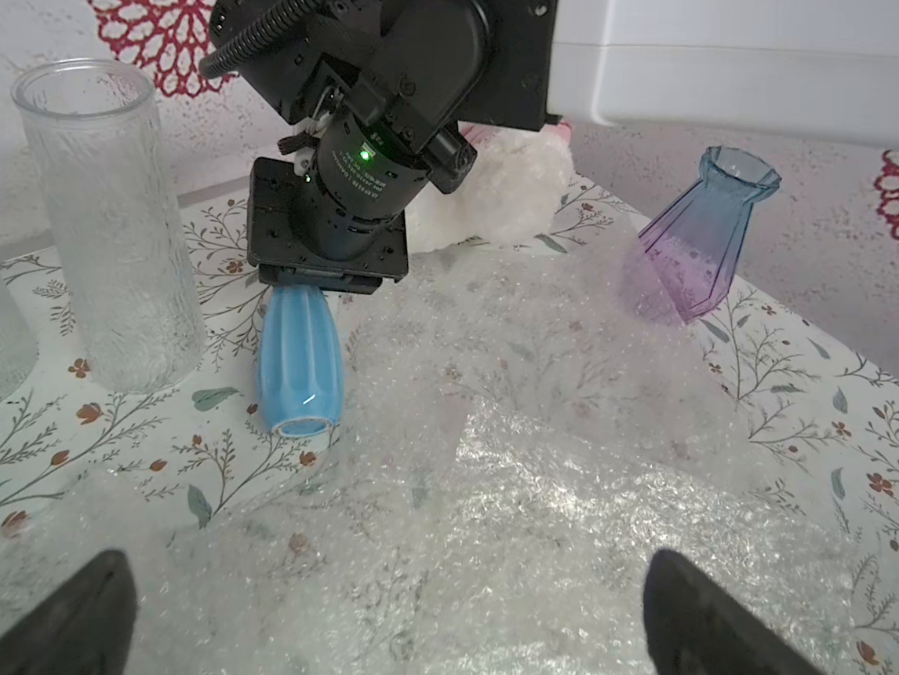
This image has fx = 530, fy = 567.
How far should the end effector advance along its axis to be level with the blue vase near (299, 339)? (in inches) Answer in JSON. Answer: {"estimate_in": 8.9}
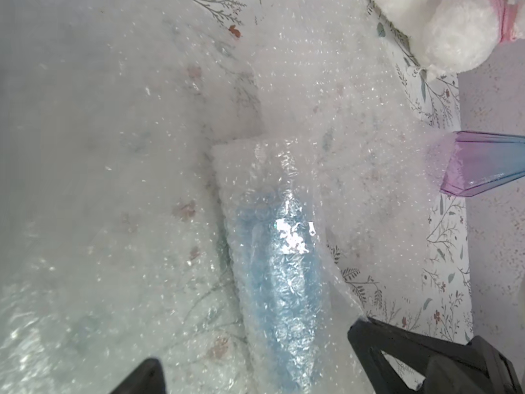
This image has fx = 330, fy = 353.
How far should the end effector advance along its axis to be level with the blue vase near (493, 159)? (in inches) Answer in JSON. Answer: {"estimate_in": 13.4}
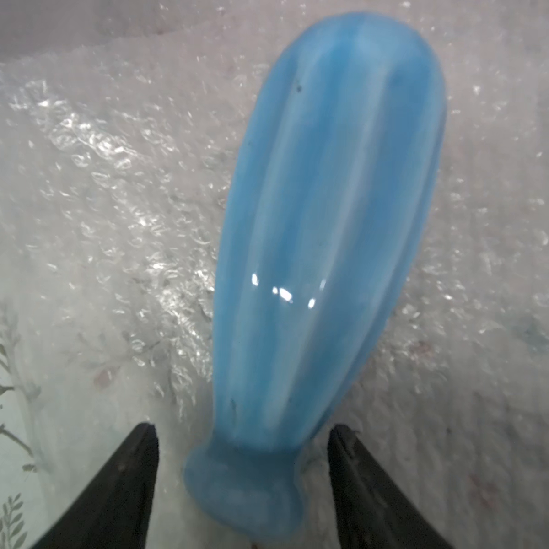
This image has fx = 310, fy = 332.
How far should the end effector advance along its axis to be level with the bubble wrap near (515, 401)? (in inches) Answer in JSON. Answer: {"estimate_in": 0.5}
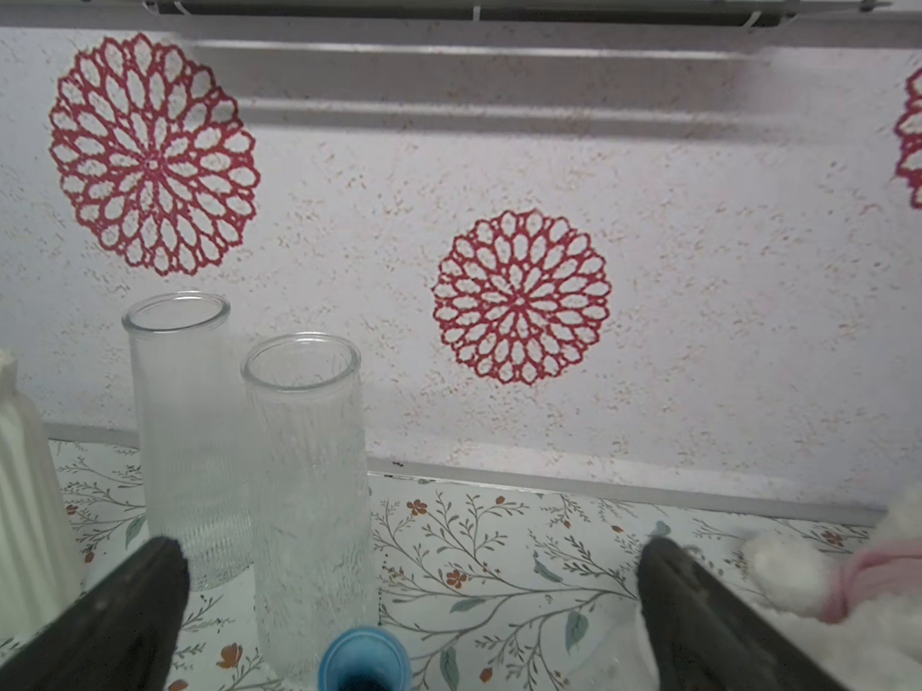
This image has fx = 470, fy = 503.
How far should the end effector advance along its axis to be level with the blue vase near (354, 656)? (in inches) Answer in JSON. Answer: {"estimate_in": 2.5}
